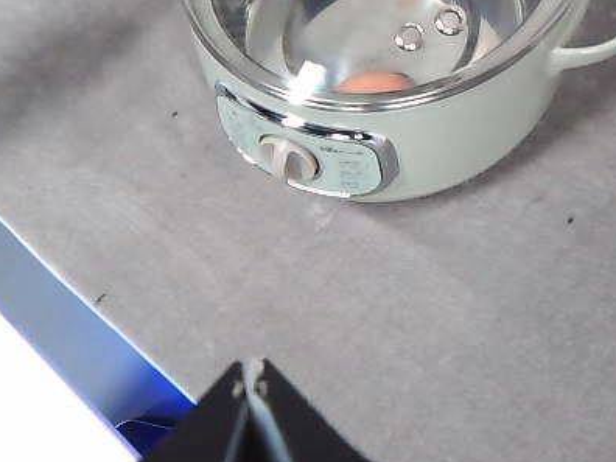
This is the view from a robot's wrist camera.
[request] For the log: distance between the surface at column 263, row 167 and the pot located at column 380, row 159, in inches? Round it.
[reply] About 3 inches
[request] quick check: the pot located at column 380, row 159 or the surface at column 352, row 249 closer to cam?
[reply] The pot located at column 380, row 159
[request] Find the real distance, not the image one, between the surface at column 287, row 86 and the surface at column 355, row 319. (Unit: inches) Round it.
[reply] About 7 inches
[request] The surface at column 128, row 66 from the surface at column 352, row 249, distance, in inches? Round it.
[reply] About 10 inches
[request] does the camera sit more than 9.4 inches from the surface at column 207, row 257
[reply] Yep
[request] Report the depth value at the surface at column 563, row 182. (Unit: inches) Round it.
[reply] About 19 inches
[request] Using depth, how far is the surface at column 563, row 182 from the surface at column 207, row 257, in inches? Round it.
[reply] About 10 inches
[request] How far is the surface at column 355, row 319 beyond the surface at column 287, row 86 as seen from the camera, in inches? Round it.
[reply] About 3 inches
